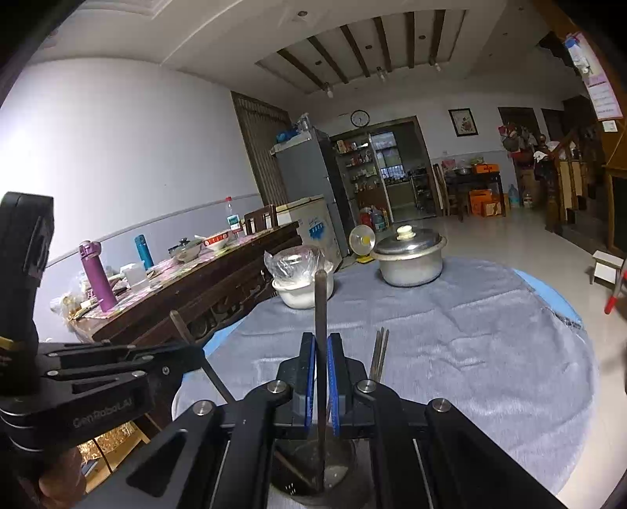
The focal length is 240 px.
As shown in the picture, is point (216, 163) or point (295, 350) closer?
point (295, 350)

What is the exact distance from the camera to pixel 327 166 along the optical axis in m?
2.92

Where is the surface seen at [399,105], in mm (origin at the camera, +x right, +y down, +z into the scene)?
(1588, -3294, 3584)

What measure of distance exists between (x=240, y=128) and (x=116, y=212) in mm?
1913

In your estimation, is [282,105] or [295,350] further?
[282,105]

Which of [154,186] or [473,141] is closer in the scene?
[154,186]

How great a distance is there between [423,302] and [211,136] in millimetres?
2445

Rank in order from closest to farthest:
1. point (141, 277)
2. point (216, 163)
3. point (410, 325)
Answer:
point (410, 325) → point (141, 277) → point (216, 163)

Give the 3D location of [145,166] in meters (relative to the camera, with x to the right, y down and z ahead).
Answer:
(-1.266, -0.809, 1.303)

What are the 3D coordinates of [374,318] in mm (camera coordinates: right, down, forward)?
(124, 92, 512)

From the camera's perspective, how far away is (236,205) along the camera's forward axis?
7.383ft

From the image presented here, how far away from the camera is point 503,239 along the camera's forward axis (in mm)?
2166

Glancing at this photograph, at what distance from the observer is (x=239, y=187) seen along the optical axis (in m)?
2.32

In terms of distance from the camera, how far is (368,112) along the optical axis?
3.85 m

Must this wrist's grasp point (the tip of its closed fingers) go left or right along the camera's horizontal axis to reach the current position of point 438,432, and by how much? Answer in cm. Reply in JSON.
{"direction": "right", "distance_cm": 3.4}

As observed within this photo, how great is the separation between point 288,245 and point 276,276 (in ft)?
1.41

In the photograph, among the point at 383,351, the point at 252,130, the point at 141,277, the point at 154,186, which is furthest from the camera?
the point at 252,130

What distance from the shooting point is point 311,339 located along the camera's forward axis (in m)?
0.11

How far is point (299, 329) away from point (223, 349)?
0.20 metres

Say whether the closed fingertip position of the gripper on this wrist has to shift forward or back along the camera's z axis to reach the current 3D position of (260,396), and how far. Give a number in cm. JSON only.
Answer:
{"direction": "back", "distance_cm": 5.6}

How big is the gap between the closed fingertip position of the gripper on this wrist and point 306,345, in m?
0.02

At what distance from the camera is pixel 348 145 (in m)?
4.37

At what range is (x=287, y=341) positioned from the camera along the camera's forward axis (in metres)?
0.52

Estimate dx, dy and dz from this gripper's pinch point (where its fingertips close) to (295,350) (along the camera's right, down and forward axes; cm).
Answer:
(-4.6, 11.7, 35.0)

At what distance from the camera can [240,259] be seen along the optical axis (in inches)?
30.37

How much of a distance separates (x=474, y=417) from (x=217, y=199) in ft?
7.53

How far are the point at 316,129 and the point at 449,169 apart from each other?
2628 mm
